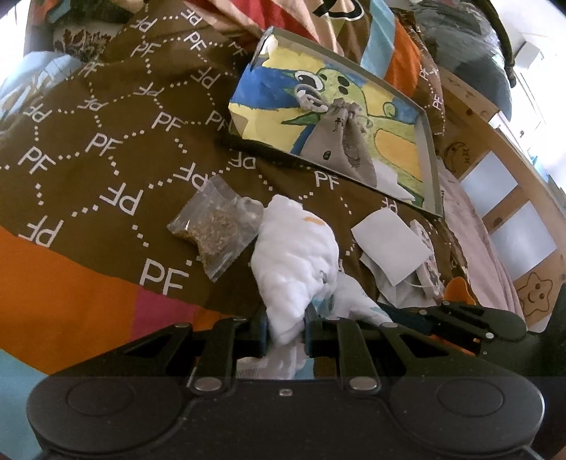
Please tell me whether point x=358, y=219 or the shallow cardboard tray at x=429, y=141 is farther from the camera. shallow cardboard tray at x=429, y=141
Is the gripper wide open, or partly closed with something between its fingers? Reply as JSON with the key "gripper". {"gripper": "partly closed"}
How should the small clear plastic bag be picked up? Pinch it gently by a loose edge so the thin plastic doesn't tear and spill what's inside.
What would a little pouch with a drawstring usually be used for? Holding small items
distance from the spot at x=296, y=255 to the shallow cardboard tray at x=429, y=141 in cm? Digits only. 46.1
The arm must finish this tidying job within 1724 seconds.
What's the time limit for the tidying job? The time limit is 1724 seconds.
